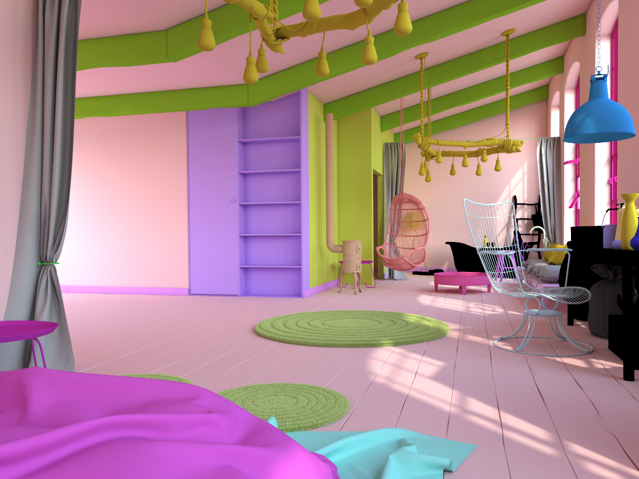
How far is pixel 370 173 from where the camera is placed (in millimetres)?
9943

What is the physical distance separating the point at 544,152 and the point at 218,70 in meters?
6.60

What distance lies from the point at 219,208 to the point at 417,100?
4541 millimetres

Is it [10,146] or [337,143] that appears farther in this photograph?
[337,143]

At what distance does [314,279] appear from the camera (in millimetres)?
8578

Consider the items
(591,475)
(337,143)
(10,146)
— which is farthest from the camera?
(337,143)

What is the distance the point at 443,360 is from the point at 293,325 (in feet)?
5.63

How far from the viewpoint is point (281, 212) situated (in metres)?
8.33

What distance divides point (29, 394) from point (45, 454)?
1.56 feet

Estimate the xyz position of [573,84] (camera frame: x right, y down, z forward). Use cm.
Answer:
(452, -288, 987)

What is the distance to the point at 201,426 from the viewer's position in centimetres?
169

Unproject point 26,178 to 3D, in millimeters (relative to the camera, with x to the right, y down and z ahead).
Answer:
(-1944, -450, 3673)

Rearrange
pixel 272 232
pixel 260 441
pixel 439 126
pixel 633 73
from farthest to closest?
pixel 439 126, pixel 272 232, pixel 633 73, pixel 260 441

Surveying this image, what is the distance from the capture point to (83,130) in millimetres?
8952

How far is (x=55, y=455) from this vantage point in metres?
1.39

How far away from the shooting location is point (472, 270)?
11.4 meters

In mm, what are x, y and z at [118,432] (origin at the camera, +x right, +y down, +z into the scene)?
(-554, 516, 1528)

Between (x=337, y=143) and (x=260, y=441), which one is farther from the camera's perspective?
(x=337, y=143)

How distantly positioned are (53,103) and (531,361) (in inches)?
149

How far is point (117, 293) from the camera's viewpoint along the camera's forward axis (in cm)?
883

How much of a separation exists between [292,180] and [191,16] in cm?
335

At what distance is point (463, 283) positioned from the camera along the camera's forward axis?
8.32m

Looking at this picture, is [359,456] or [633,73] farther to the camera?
[633,73]
